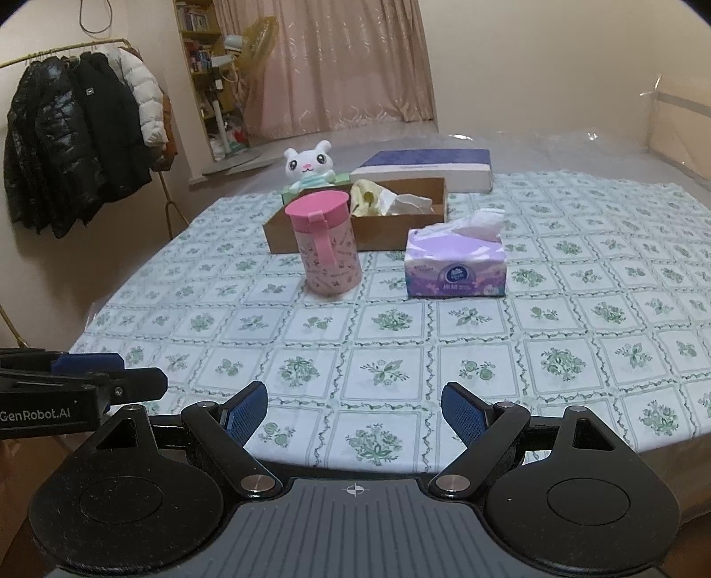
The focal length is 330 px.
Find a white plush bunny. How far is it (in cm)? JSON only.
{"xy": [308, 166], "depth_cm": 78.2}
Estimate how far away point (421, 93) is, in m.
1.843
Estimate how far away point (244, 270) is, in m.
0.614
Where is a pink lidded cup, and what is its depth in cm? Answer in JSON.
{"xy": [327, 242], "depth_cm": 44.2}
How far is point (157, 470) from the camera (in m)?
0.058
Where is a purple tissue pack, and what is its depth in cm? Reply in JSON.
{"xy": [456, 269], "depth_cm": 41.3}
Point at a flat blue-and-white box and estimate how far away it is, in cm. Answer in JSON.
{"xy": [427, 166], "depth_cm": 76.4}
